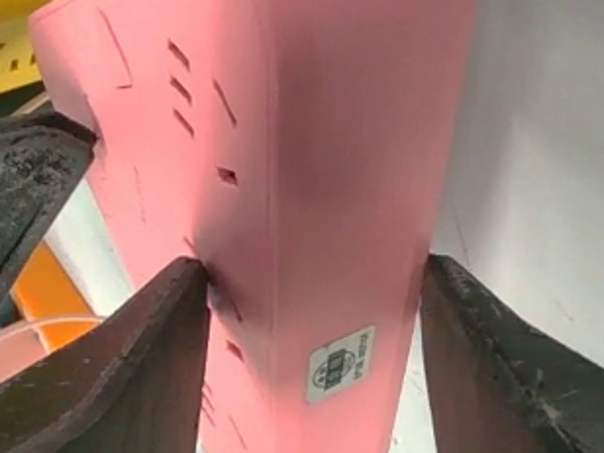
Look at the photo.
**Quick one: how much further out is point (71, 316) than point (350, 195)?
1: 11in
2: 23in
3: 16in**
3: 16in

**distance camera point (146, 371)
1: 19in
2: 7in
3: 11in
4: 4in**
4: 4in

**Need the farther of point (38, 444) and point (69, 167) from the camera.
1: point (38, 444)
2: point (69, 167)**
2: point (69, 167)

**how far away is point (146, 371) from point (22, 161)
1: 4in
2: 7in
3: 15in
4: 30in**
1: 4in

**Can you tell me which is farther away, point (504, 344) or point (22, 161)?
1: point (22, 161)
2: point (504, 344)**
1: point (22, 161)

